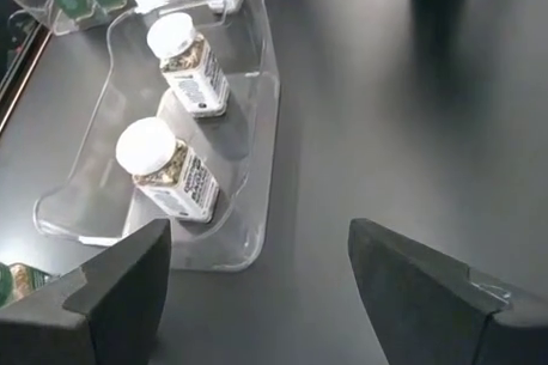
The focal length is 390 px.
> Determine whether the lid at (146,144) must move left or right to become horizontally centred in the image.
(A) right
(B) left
A
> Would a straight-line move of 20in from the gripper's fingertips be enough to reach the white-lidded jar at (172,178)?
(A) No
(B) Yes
B
